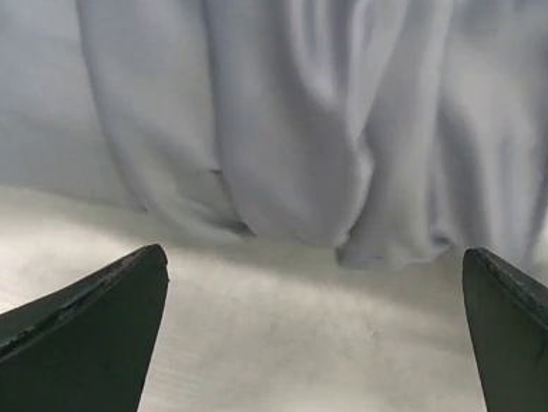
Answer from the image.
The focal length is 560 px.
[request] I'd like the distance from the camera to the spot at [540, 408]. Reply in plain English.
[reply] 0.091 metres, roughly.
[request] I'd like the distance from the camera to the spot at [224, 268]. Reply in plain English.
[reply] 0.344 metres, roughly.
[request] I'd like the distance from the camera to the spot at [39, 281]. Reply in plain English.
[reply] 0.317 metres, roughly.
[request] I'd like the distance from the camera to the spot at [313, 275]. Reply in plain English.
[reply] 0.359 metres, roughly.
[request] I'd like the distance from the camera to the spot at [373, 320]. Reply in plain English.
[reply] 0.370 metres, roughly.
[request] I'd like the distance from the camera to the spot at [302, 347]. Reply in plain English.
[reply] 0.357 metres, roughly.
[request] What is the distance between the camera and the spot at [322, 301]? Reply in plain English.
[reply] The spot at [322, 301] sits about 0.361 metres away.
